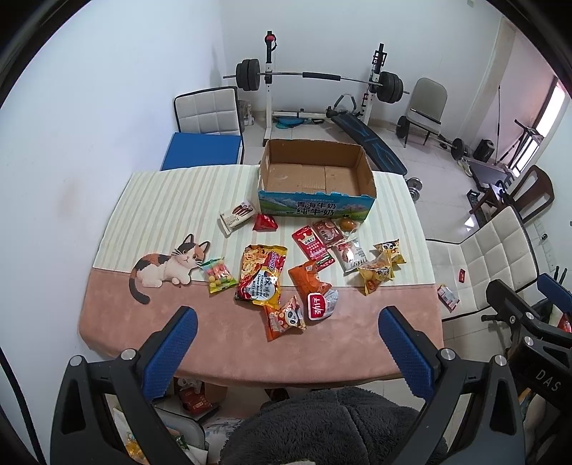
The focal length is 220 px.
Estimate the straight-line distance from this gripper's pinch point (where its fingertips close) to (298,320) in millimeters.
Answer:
397

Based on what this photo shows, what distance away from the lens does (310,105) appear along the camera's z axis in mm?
2019

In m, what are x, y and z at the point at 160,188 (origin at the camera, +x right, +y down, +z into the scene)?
(-0.492, -0.212, 0.735)

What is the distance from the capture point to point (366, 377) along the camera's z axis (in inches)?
17.72

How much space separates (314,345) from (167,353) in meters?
0.47

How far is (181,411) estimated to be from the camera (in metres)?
0.81

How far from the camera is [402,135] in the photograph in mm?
2045

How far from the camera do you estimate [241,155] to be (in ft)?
4.16

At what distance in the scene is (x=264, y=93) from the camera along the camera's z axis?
1.92m

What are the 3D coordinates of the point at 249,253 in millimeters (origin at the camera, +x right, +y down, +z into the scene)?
(-102, 29, 590)

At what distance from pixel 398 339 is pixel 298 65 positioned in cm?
235.0

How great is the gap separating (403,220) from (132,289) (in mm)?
909

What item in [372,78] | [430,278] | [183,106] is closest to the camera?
[430,278]

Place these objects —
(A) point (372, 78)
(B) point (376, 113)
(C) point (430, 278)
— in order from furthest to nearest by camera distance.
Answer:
(B) point (376, 113), (A) point (372, 78), (C) point (430, 278)

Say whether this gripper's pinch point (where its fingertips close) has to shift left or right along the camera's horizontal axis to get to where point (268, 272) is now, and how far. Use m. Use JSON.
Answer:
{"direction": "left", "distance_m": 0.047}

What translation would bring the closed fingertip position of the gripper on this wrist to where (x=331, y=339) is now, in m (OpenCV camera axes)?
(0.111, 0.205, 0.368)

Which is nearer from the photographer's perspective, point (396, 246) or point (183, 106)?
point (396, 246)

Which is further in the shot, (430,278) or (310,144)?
(310,144)

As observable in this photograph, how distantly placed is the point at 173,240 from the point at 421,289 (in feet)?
2.55

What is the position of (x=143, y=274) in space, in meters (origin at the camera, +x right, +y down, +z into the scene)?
(-0.439, 0.098, 0.565)

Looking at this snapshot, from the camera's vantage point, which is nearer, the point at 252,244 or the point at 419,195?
the point at 252,244

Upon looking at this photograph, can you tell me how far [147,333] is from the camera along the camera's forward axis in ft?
1.58

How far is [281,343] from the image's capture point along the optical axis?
1.624 ft

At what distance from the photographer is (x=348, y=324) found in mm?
518

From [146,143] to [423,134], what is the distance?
287.9cm

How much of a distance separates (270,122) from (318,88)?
0.63m

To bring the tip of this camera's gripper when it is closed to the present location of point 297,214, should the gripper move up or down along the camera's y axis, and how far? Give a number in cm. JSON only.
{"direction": "up", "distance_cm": 12.0}
